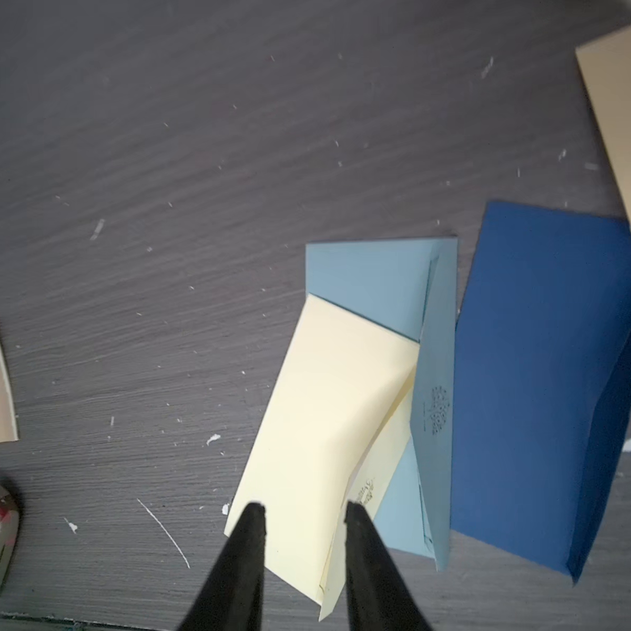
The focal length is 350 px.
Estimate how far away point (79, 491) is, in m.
0.366
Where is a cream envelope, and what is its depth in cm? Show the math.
Location: (327, 448)
Opposite edges: (281, 578), (373, 323)
Size in pixels = sqrt((373 - 281)**2 + (578 - 323)**2) = 271 px
Real size ~ 21.8 cm
Depth = focal length * real size / size in pixels = 350 * 21.8 / 271 = 28.2 cm
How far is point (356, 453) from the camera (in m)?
0.271
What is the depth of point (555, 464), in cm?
23.1
